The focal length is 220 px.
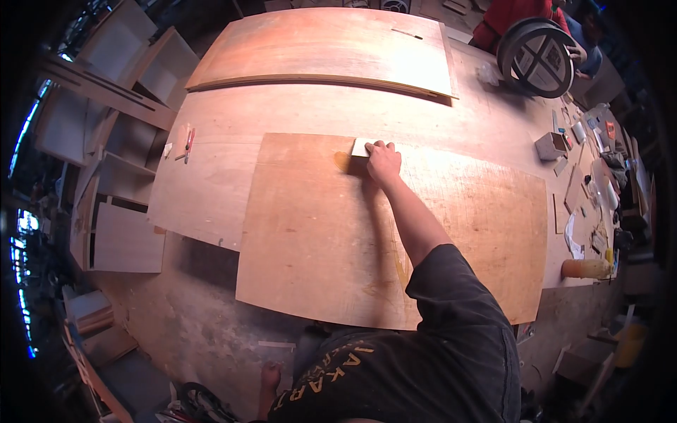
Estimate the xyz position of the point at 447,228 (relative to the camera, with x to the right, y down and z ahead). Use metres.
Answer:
(0.358, 0.047, 0.633)

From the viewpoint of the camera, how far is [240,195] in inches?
28.18

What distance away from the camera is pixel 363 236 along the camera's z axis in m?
0.646

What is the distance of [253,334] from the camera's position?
1.415 m

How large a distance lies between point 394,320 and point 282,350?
1179 millimetres

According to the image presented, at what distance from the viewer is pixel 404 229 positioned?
0.457m

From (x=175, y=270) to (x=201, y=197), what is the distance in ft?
4.420

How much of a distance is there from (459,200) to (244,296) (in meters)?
0.789

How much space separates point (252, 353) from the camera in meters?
1.381

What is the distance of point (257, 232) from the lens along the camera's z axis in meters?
0.679

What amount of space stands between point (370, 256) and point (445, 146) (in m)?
0.471

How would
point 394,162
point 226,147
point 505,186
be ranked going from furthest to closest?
point 226,147
point 505,186
point 394,162

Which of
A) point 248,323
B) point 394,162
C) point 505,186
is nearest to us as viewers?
point 394,162

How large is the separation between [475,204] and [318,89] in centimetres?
72.3

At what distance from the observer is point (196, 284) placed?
1.496 m

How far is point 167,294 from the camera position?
1.486 metres

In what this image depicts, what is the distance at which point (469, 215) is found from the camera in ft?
2.063

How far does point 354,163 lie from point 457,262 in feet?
1.510

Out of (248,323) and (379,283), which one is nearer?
(379,283)

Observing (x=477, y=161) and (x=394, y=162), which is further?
(x=477, y=161)

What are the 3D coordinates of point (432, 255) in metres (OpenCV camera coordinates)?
(0.172, 0.075, 0.356)

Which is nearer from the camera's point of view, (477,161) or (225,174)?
(477,161)

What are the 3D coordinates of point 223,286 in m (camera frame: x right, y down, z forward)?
(-0.892, 0.581, 1.490)
